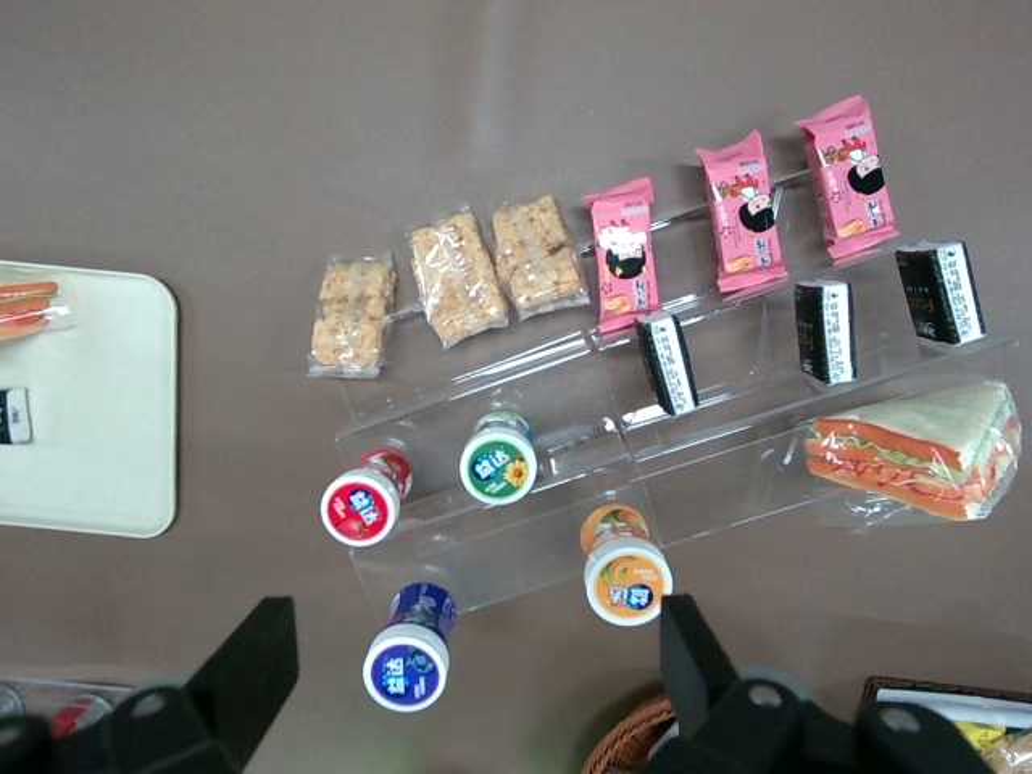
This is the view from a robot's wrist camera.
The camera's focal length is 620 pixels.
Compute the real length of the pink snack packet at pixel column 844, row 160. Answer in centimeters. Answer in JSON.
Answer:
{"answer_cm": 12.0}
